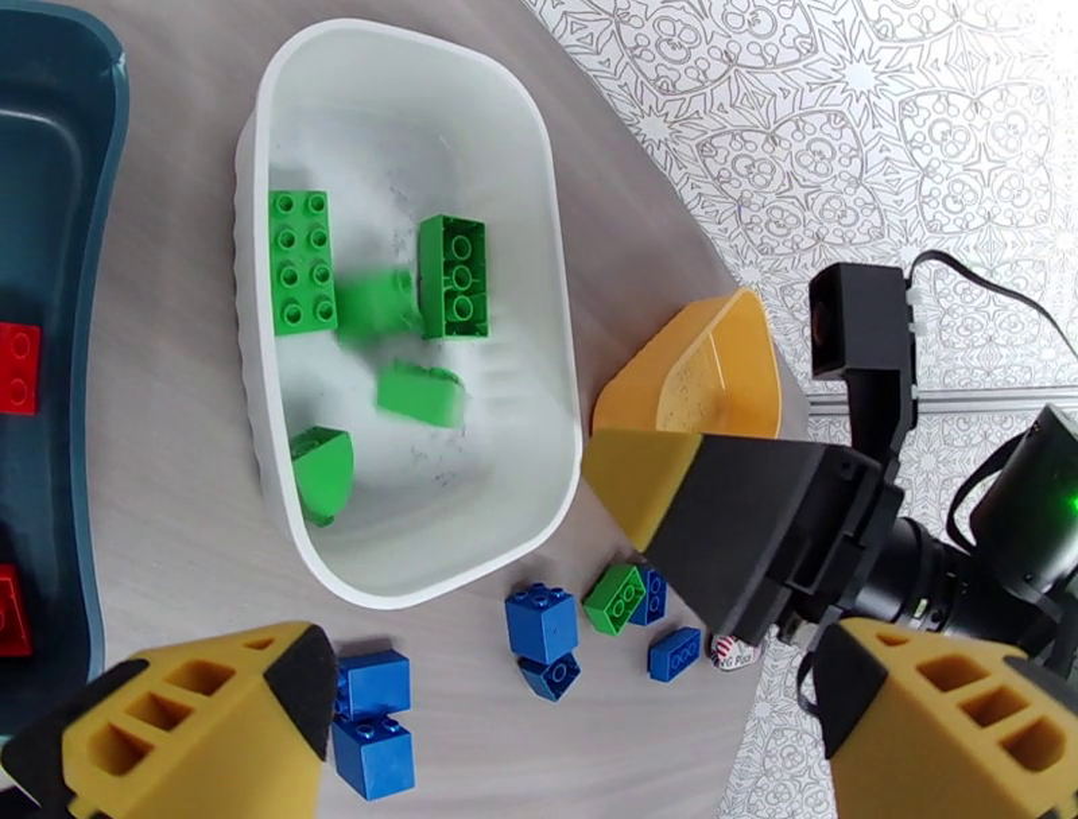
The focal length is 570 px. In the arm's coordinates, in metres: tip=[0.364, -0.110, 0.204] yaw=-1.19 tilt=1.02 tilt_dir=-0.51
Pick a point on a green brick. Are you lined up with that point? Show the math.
Green brick: at (301, 266)
Spot straight below the gripper: (213, 530)
Gap right in the image ≈ 0.028 m
Gap up in the image ≈ 0.117 m
Image right, in the arm's axes = (cos(yaw), sin(yaw)) = (cos(-1.19), sin(-1.19)) = (0.372, -0.928)
Image up, in the arm's axes = (-sin(yaw), cos(yaw)) = (0.928, 0.372)
Move = gap right · image right + gap up · image up = 0.028 · (0.372, -0.928) + 0.117 · (0.928, 0.372) = (0.119, 0.018) m
Goal = tip + move = (0.364, -0.110) + (0.119, 0.018) = (0.483, -0.092) m
Length of the move = √(0.119² + 0.018²) = 0.120 m
Lined up (within 0.02 m)? 0.120 ≥ 0.02, so no
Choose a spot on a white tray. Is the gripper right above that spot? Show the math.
White tray: at (406, 123)
Spot straight below the gripper: (213, 530)
Gap right in the image ≈ 0.079 m
Gap up in the image ≈ 0.214 m
Image right, in the arm's axes = (cos(yaw), sin(yaw)) = (cos(-1.19), sin(-1.19)) = (0.372, -0.928)
Image up, in the arm's axes = (-sin(yaw), cos(yaw)) = (0.928, 0.372)
Move = gap right · image right + gap up · image up = 0.079 · (0.372, -0.928) + 0.214 · (0.928, 0.372) = (0.228, 0.006) m
Goal = tip + move = (0.364, -0.110) + (0.228, 0.006) = (0.592, -0.104) m
Length of the move = √(0.228² + 0.006²) = 0.228 m
Lined up (within 0.02 m)? 0.228 ≥ 0.02, so no
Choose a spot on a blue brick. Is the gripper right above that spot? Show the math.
Blue brick: at (541, 616)
Spot straight below the gripper: (213, 530)
Gap right in the image ≈ 0.184 m
Gap up in the image ≈ -0.062 m
Image right, in the arm's axes = (cos(yaw), sin(yaw)) = (cos(-1.19), sin(-1.19)) = (0.372, -0.928)
Image up, in the arm's axes = (-sin(yaw), cos(yaw)) = (0.928, 0.372)
Move = gap right · image right + gap up · image up = 0.184 · (0.372, -0.928) + (-0.062) · (0.928, 0.372) = (0.011, -0.194) m
Goal = tip + move = (0.364, -0.110) + (0.011, -0.194) = (0.375, -0.304) m
Length of the move = √(0.011² + (-0.194)²) = 0.194 m
Lined up (within 0.02 m)? 0.194 ≥ 0.02, so no
